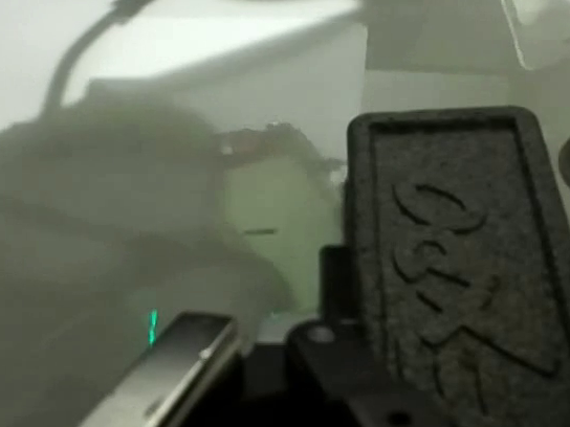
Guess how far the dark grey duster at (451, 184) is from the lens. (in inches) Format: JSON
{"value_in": 7.0}
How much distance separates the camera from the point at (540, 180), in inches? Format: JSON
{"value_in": 6.8}
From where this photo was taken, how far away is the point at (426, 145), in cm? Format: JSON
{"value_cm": 18.4}
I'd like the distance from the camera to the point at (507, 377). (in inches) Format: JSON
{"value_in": 5.7}
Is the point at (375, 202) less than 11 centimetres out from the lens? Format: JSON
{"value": false}
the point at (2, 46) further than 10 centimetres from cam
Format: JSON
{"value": true}
